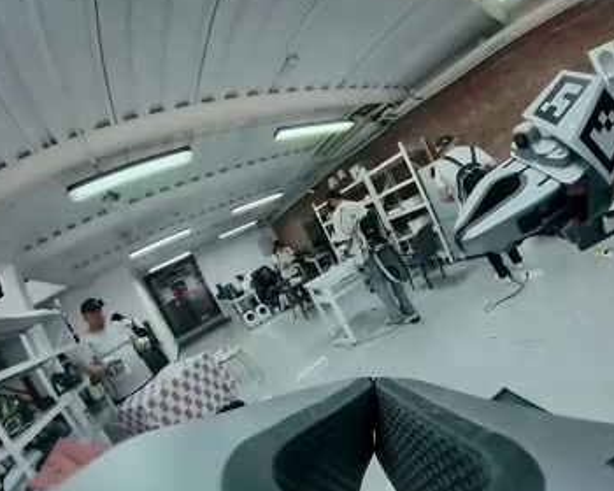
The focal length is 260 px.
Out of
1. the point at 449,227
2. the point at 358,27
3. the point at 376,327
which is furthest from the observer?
the point at 449,227

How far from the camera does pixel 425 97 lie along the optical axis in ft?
15.599

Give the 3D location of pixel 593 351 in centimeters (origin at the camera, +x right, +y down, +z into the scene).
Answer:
(220.3, 87.8, 123.6)

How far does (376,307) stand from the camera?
486.4 centimetres

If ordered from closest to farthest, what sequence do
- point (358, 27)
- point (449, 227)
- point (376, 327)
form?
point (358, 27)
point (376, 327)
point (449, 227)

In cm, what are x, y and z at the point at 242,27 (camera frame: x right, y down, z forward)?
(-77.9, -226.1, 237.2)

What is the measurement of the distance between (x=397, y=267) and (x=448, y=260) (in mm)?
2283

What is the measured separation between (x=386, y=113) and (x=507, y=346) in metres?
5.288

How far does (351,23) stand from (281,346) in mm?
5707

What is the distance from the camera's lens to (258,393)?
12.469 ft

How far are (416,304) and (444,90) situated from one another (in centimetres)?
442.6

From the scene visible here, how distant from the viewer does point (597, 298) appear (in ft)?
5.338

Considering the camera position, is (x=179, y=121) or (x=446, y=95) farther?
(x=446, y=95)

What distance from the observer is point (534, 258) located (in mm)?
3161

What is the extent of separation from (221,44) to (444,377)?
4151 millimetres

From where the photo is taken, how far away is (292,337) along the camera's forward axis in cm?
562.1

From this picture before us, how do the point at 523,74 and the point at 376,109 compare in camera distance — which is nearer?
the point at 523,74

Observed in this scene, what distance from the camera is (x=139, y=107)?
2855 millimetres

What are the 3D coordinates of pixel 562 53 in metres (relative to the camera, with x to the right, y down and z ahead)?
(3.933, -3.270, 2.454)

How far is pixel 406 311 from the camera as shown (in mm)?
3711

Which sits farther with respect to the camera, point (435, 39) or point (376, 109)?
point (376, 109)

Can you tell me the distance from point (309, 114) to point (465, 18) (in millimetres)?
3195

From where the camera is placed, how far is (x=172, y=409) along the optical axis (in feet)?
8.173
